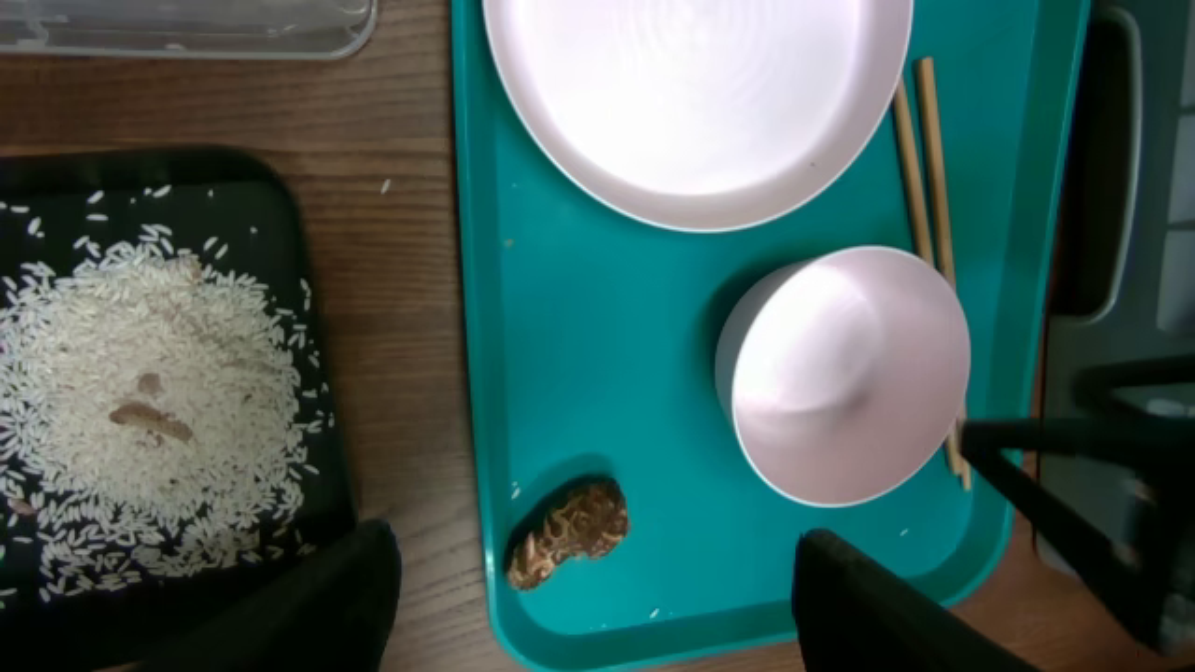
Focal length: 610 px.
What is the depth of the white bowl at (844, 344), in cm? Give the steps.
Physical span: about 12.2 cm
Opposite edges: (729, 416), (968, 336)
Span in the image = sqrt((968 - 729)^2 + (416 - 336)^2) = 252 px
Distance = focal length * physical span / span in the image = 610 * 12.2 / 252 = 29.5 cm
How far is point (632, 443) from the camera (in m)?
0.305
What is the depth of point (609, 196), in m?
0.262
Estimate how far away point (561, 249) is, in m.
0.278
